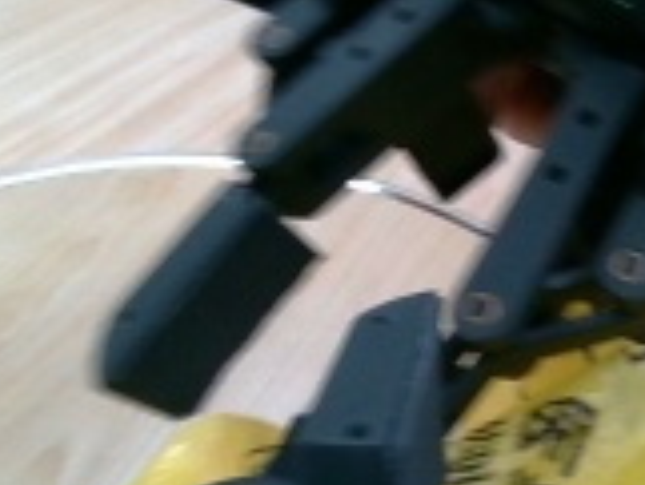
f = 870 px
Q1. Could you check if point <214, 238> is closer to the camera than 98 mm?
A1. no

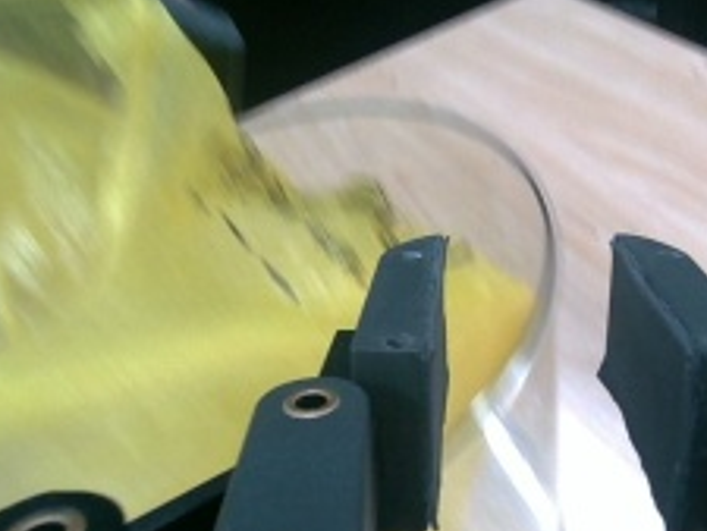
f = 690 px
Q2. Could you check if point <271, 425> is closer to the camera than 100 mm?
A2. yes

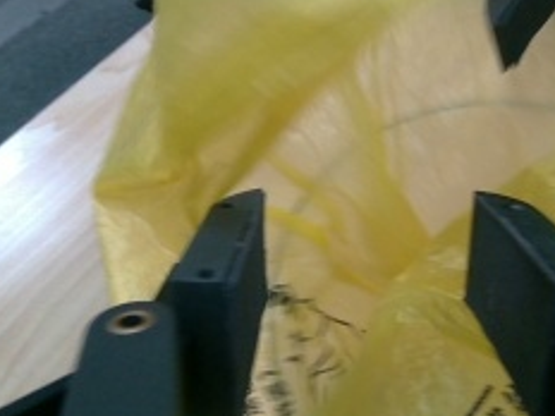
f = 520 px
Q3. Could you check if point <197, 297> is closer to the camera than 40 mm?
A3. no

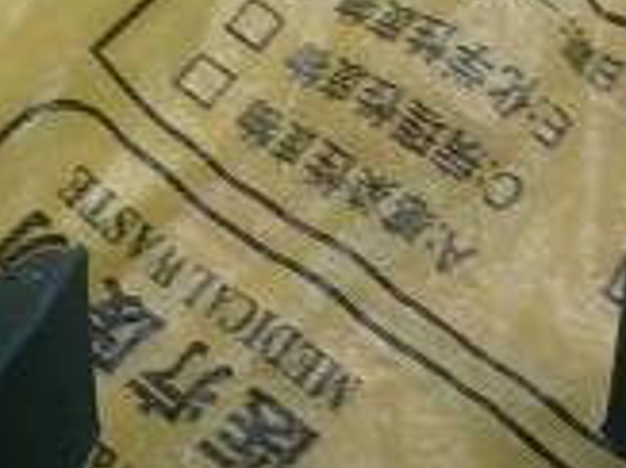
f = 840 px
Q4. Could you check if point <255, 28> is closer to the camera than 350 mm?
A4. yes

